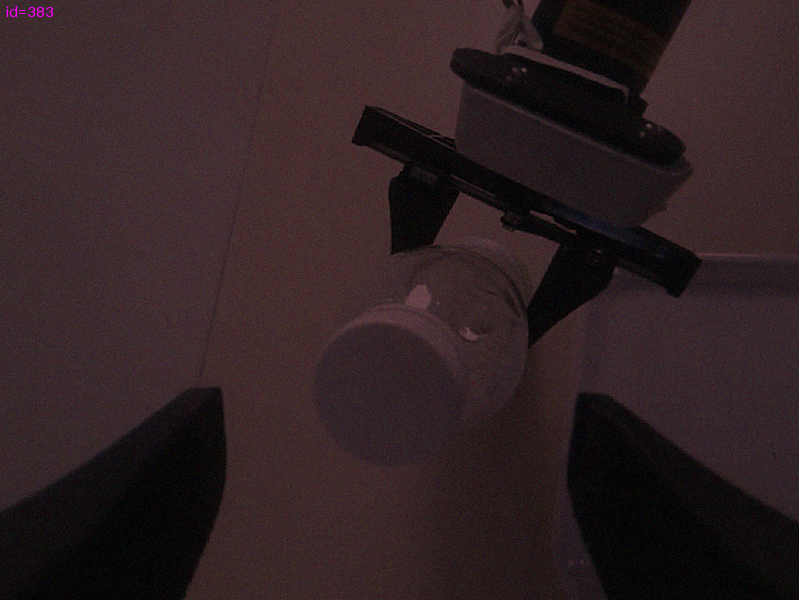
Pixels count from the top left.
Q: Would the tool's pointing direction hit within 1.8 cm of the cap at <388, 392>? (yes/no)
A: Yes
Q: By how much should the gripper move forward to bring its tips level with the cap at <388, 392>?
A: 2.8 cm
